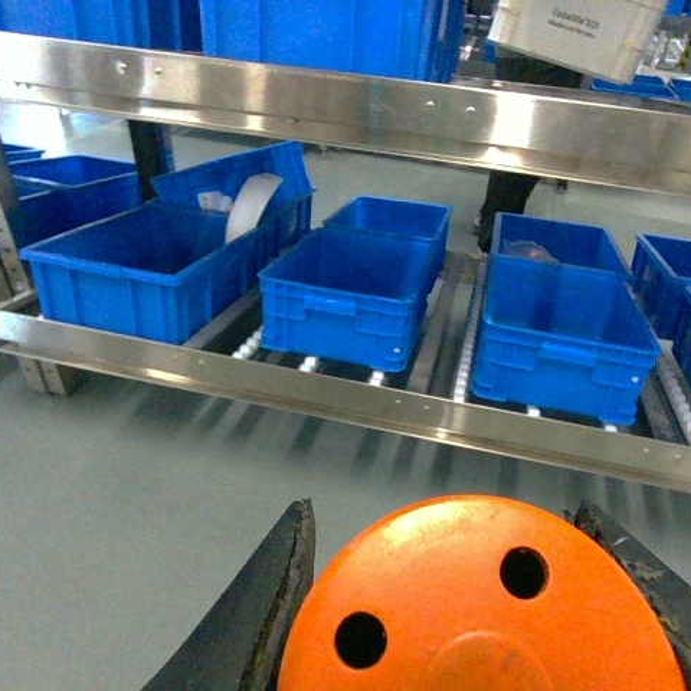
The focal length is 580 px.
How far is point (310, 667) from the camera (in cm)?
6.7
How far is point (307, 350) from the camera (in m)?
1.237
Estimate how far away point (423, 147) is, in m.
0.823
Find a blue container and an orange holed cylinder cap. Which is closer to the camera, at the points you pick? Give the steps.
Blue container: at (572, 367), depth ≈ 111.6 cm
Orange holed cylinder cap: at (464, 593), depth ≈ 6.6 cm
Depths: 6.6 < 111.6
Closer to the camera: orange holed cylinder cap
